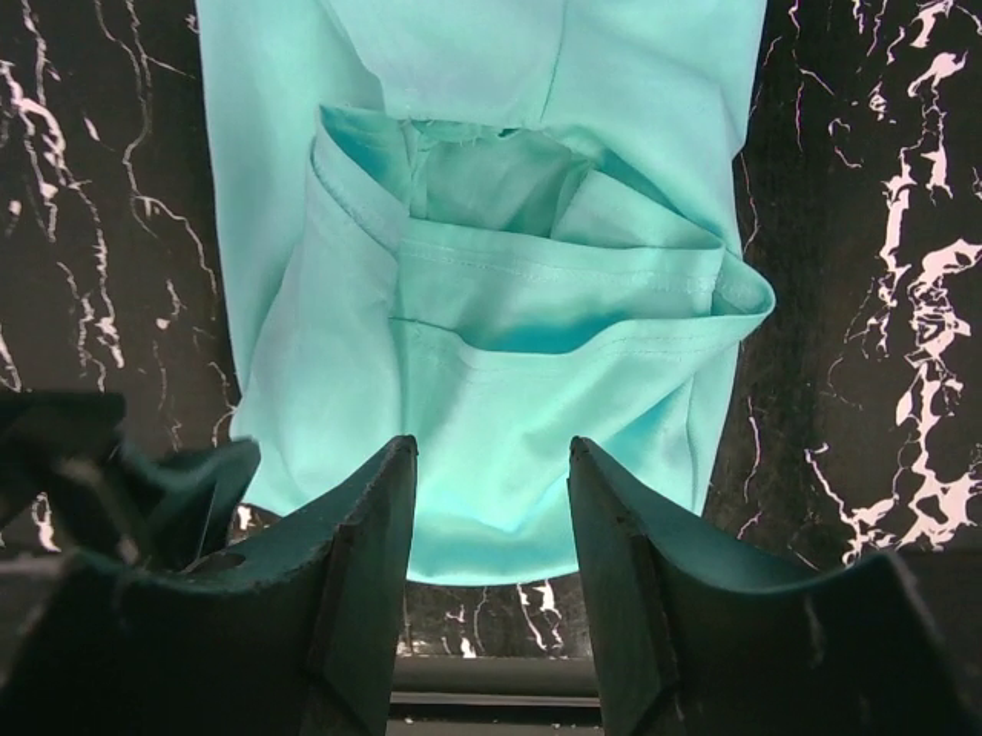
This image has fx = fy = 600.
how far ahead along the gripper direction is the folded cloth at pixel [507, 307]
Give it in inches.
About 3.9in
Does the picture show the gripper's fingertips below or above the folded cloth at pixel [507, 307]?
Below
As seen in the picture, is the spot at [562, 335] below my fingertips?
No
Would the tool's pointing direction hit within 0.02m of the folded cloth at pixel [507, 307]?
No
